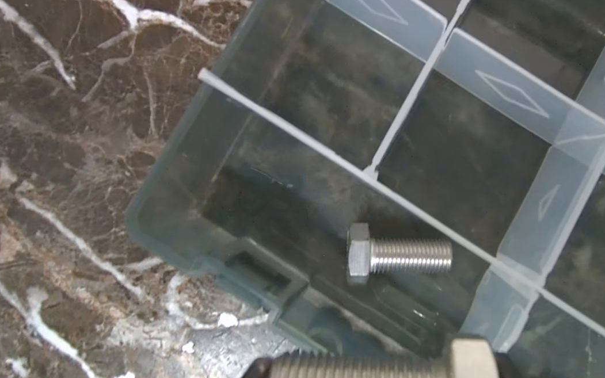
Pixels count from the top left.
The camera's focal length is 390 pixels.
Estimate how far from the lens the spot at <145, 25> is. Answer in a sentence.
The distance between the lens and the spot at <145, 25> is 0.225 m.
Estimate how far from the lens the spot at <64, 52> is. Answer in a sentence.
The distance between the lens and the spot at <64, 52> is 0.234 m.
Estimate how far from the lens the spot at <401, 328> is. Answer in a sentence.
The distance between the lens and the spot at <401, 328> is 0.193 m.
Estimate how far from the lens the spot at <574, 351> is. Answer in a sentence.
The distance between the lens and the spot at <574, 351> is 0.176 m.
